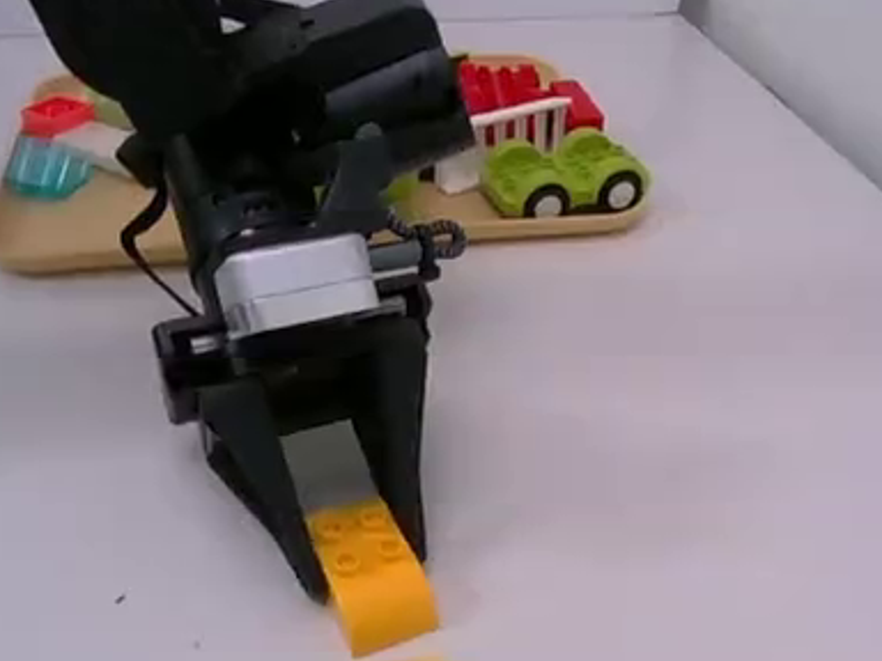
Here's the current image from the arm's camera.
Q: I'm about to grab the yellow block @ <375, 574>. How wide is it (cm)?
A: 3.2 centimetres
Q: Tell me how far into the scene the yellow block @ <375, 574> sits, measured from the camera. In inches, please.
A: 12.4 inches
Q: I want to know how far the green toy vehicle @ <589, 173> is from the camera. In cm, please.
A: 53.6 centimetres
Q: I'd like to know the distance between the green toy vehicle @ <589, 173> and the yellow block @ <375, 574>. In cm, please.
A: 32.0 centimetres
